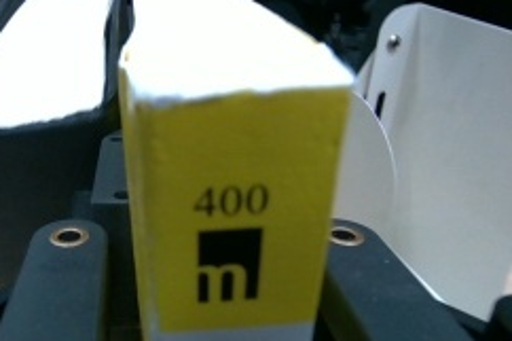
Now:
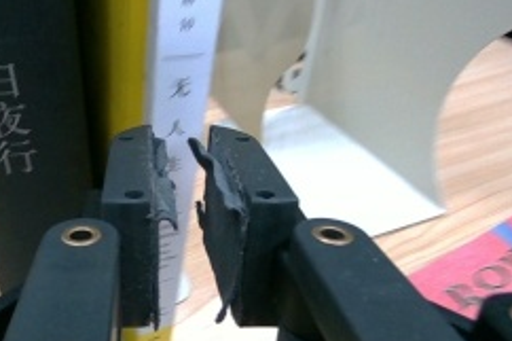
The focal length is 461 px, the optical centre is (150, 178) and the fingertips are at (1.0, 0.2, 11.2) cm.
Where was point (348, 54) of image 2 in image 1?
[414, 184]
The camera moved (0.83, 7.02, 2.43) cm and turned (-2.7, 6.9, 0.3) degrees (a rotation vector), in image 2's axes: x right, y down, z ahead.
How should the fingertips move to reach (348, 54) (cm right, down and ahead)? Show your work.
In image 1: (414, 184)
Lens distortion: small
Corrected for the turn = (414, 184) rotated by (2.7, -6.9, -0.3) degrees = (345, 161)
Shift in y = 161 - 54 = 107 px
Pixels from centre = 161 - 178 = -17 px
Depth = (focal length * move down - pixels from centre * move ahead) / shift = (461 * 7.02 - (-17) * 2.43) / 107 = (3236.22 - (-41.31)) / 107 = 3277.53 / 107 = 30.6 cm
Right of the camera = (x - centre x) * depth / focal length = (348 - 150) * 30.6 / 461 = 13.1 cm
Down from the camera = (y - centre y) * depth / focal length = (54 - 178) * 30.6 / 461 = -8.2 cm
From the fingertips = (right, down, depth) - fingertips = (13.1, -8.2, 30.6) - (1.0, 0.2, 11.2) = (12.1, -8.4, 19.4) cm
Would the fingertips close on that exact spot? no
